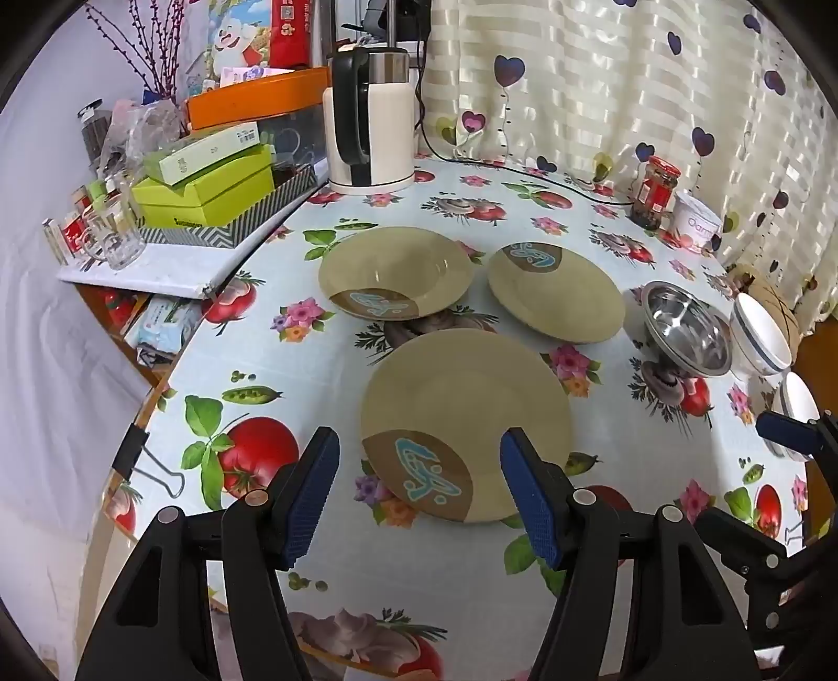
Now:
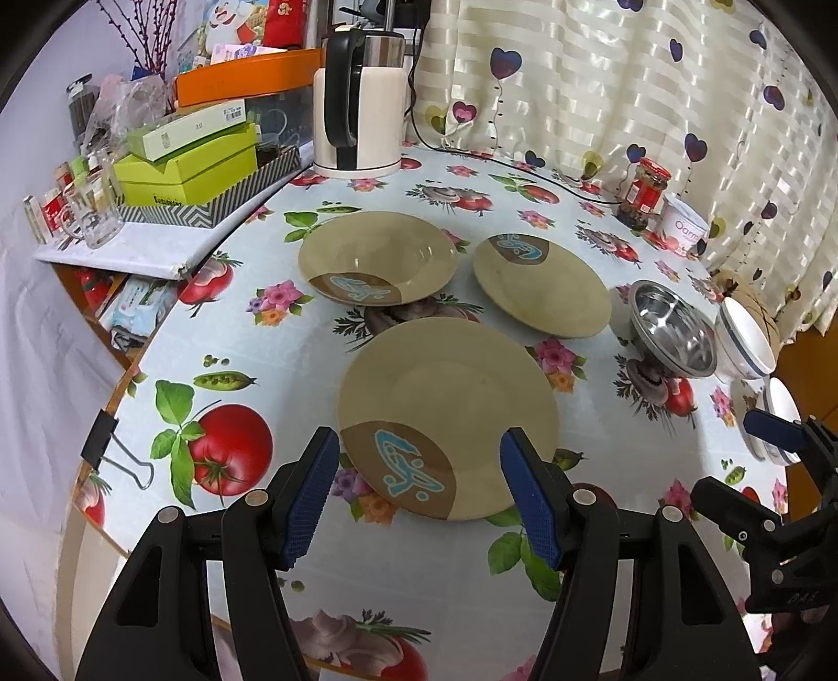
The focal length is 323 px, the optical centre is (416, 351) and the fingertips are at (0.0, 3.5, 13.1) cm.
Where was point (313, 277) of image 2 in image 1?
[333, 294]
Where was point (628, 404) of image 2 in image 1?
[643, 406]
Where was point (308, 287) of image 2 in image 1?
[329, 304]
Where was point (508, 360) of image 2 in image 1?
[522, 368]
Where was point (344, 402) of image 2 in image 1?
[366, 412]
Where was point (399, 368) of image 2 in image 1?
[418, 379]
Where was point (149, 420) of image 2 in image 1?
[179, 433]
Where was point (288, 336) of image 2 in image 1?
[312, 351]
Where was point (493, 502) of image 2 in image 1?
[506, 504]
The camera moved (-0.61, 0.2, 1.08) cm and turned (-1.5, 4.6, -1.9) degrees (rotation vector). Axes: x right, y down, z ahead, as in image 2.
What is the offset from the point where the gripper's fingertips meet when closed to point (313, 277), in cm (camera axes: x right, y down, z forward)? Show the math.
In image 1: (333, 294)
Lens distortion: small
Without the rotation = (333, 294) rotated by (1.5, -4.6, 1.9) degrees = (306, 280)
Shift in x = 306 - 313 = -7 px, too small to triangulate
Depth by eye ≈ 25.9 cm
Right of the camera ≈ -8.7 cm
Down from the camera ≈ -6.3 cm
Offset = (right, down, depth) - fingertips = (-8.7, -6.3, 25.9) - (0.0, 3.5, 13.1) = (-8.7, -9.8, 12.8) cm
Would the fingertips close on that exact spot? no
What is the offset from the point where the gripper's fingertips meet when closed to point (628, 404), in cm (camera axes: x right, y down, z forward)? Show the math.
In image 1: (643, 406)
Lens distortion: too large to triangulate
Depth by eye ≈ 23.4 cm
Right of the camera ≈ 18.4 cm
Down from the camera ≈ 4.6 cm
Offset = (right, down, depth) - fingertips = (18.4, 4.6, 23.4) - (0.0, 3.5, 13.1) = (18.4, 1.1, 10.3) cm
Would the fingertips close on that exact spot? no
